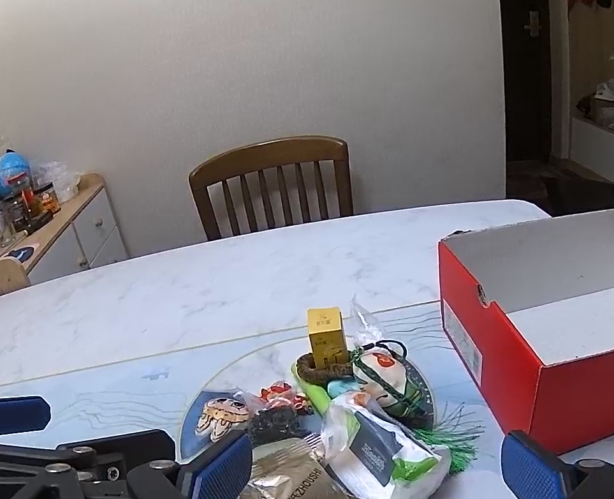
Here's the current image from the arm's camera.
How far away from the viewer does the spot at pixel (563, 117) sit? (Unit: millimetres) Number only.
2892
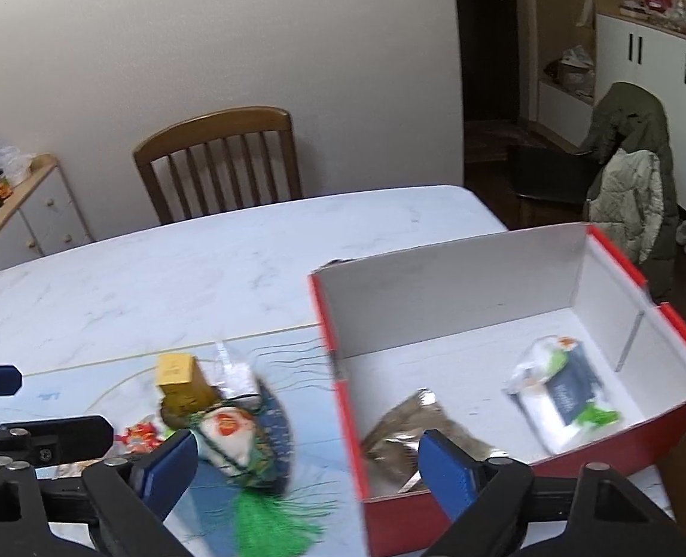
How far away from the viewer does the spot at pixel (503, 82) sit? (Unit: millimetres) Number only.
2851
